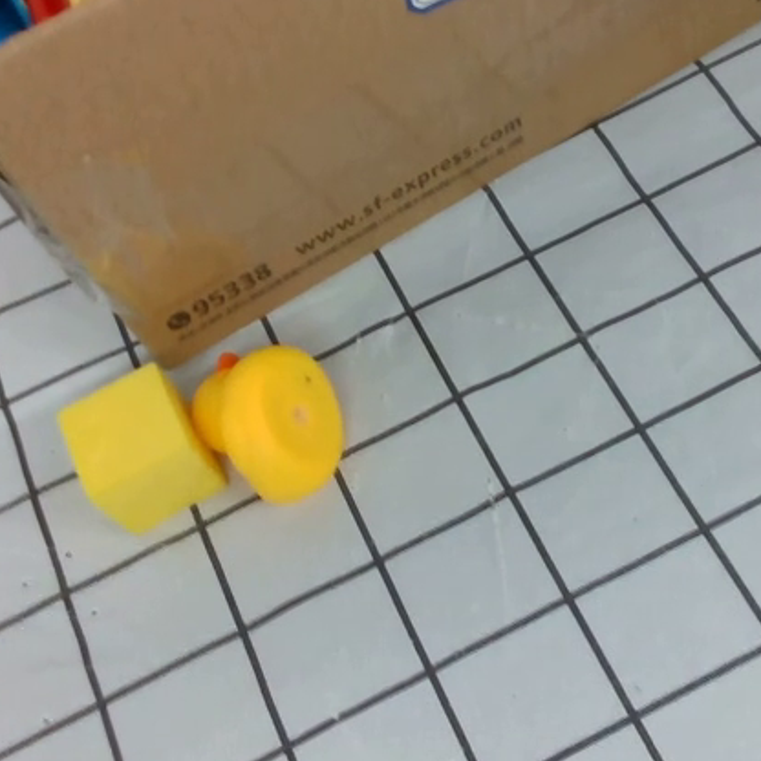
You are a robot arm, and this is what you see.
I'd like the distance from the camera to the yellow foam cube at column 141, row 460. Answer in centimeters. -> 34.6
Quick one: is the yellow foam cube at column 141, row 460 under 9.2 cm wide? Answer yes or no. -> yes
